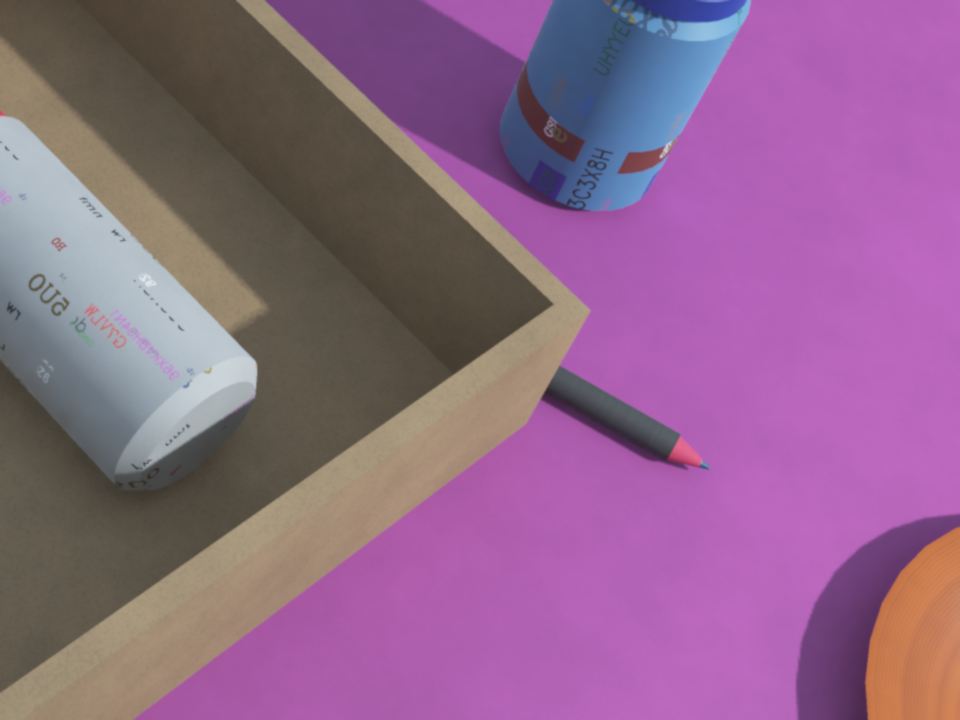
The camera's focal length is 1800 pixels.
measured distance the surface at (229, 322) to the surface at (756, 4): 354 millimetres
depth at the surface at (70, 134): 712 millimetres
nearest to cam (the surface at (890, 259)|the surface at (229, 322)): the surface at (229, 322)
